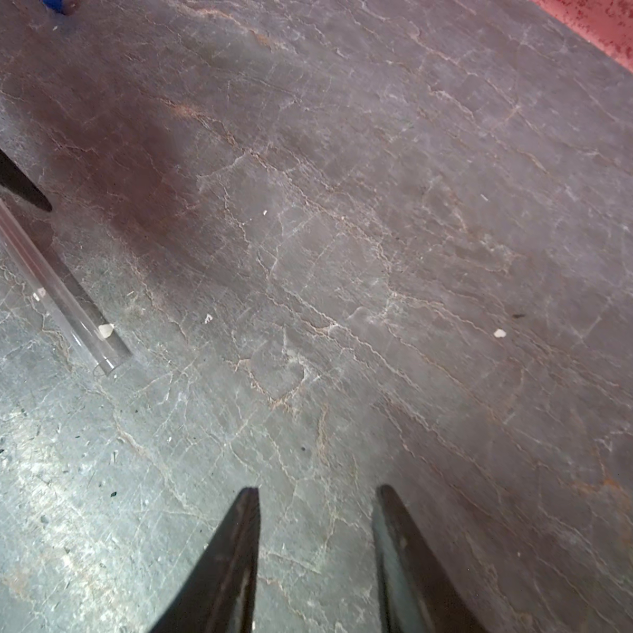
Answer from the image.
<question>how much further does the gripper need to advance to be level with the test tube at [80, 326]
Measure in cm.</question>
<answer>12.2cm</answer>
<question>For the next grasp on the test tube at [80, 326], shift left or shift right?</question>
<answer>left</answer>
